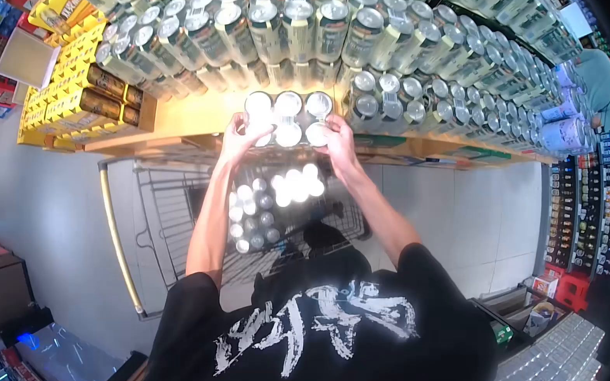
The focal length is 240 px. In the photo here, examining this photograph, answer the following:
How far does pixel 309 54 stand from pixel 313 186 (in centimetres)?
47.0

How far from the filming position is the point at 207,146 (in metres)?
0.820

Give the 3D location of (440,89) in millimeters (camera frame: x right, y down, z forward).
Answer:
(369, -272, 522)

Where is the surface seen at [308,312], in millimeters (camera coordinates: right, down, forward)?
(7, 181, 322)

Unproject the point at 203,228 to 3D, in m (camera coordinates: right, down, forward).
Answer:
(-0.187, 0.070, 0.409)

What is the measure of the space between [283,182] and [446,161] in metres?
0.914

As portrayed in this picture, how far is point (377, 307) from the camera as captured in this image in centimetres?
33.7

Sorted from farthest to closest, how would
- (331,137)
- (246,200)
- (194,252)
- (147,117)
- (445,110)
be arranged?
1. (246,200)
2. (147,117)
3. (445,110)
4. (331,137)
5. (194,252)

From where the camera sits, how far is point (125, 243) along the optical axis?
4.405ft

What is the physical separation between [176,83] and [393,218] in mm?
646

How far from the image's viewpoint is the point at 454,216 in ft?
5.066

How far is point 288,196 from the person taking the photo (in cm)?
86.7

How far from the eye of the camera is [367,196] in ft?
1.421

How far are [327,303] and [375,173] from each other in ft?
3.839

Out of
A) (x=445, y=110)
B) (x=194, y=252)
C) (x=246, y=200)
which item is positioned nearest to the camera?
(x=194, y=252)

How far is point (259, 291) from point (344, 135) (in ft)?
1.446

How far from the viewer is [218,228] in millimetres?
426

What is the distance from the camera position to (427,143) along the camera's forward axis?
97.2 cm

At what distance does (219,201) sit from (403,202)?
146.6 centimetres

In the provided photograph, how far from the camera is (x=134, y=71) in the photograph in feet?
1.402

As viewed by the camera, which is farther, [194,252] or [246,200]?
[246,200]
